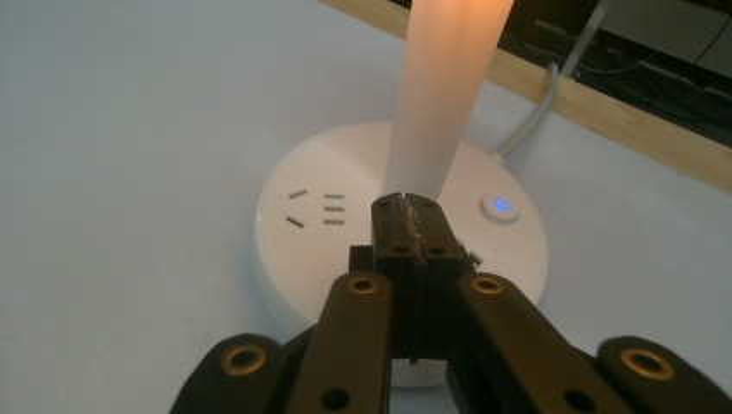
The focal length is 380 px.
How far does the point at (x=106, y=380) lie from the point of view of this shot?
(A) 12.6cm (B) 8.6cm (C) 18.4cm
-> (A)
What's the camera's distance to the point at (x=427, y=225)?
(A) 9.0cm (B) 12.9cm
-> (A)
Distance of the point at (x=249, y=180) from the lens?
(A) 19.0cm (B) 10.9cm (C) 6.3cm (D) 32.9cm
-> (A)
